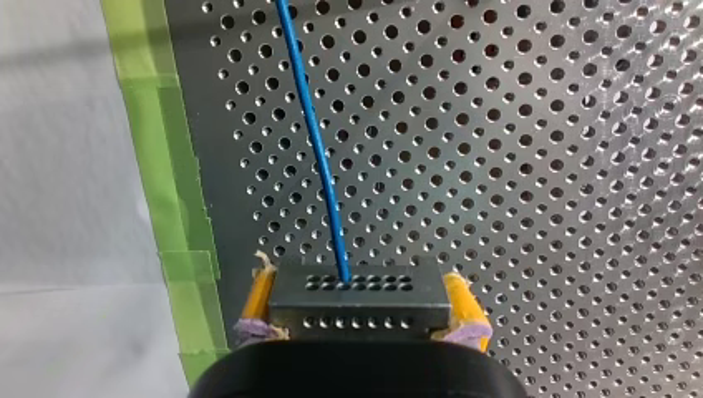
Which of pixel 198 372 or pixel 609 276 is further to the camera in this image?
pixel 198 372

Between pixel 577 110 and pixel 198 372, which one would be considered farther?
pixel 198 372

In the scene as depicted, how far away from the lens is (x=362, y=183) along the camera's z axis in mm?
334

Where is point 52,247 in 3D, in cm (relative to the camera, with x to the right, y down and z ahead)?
(-22.0, 2.5, 36.5)

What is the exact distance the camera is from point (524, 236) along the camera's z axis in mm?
343

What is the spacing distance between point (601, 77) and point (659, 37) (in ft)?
0.123

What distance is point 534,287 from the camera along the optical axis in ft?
1.172

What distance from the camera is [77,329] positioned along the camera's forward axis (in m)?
0.391

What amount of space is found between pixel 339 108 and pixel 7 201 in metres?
0.245

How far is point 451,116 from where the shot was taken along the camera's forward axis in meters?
0.315

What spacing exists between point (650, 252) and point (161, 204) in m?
0.338

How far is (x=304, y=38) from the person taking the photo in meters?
0.301

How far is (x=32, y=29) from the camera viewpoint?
0.308 metres

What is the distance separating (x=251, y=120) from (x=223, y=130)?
0.063 feet

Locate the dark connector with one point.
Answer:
[365,307]

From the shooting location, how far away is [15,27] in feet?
1.011

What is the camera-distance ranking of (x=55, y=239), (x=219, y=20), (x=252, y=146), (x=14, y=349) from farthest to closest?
(x=14, y=349)
(x=55, y=239)
(x=252, y=146)
(x=219, y=20)

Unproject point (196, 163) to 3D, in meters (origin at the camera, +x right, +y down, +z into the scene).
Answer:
(-0.105, -0.033, 0.334)
